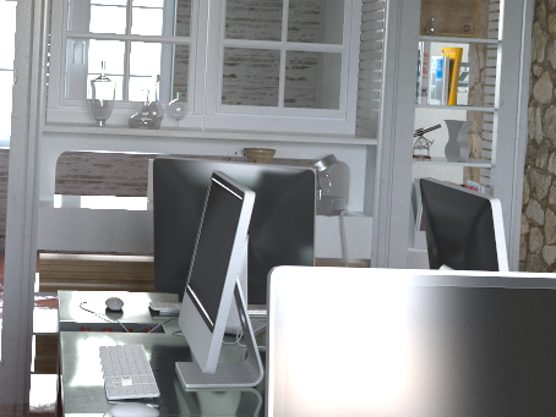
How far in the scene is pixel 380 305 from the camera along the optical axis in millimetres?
1532

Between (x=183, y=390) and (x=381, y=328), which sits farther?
(x=183, y=390)

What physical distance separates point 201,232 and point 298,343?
1353mm

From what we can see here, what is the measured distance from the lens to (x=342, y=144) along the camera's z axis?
5069mm

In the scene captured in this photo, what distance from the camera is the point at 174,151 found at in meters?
4.91

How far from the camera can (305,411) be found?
1502mm

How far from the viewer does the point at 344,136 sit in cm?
499

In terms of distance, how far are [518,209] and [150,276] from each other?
1.70 m

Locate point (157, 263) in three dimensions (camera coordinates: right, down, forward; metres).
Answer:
(-0.36, 0.16, 3.26)

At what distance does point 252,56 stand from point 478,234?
265cm

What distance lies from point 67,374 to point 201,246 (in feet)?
1.53

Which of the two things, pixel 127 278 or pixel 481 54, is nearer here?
pixel 127 278

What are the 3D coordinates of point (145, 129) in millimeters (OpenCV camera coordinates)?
(-580, -346, 4706)

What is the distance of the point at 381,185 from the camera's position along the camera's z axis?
4916mm

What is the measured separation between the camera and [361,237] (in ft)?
16.2

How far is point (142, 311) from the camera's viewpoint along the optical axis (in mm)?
3337

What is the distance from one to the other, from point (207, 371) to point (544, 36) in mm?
2971

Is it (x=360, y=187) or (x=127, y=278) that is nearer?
(x=127, y=278)

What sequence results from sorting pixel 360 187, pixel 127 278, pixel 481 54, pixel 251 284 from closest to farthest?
1. pixel 251 284
2. pixel 127 278
3. pixel 360 187
4. pixel 481 54

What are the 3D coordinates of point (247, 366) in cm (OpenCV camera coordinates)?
(-8, 39, 275)

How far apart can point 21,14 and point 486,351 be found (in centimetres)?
339

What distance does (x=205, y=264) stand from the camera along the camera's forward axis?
2.69 m

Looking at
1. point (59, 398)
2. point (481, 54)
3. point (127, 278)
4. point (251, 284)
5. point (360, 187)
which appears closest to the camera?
point (59, 398)
